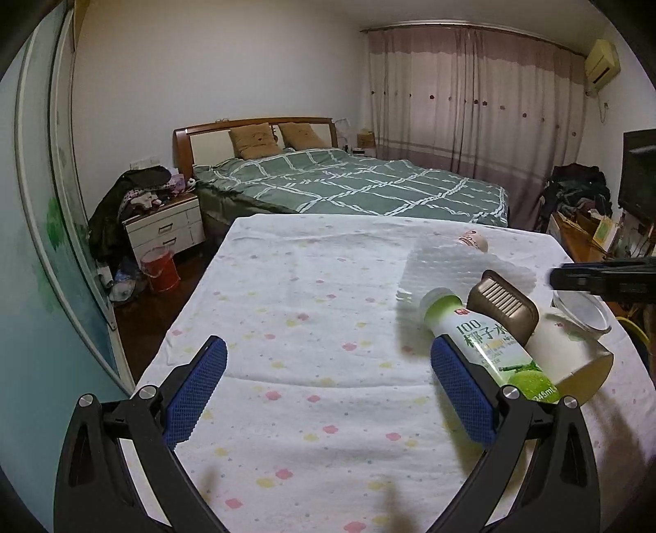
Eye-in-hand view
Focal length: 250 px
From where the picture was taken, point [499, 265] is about 20 centimeters away.
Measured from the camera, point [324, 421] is 15 centimeters away.
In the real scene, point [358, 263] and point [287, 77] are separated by 275 centimeters, point to point.
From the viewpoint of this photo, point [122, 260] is 134 centimeters away.
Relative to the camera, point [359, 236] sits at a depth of 36 centimeters.
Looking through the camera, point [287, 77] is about 210 centimeters away.
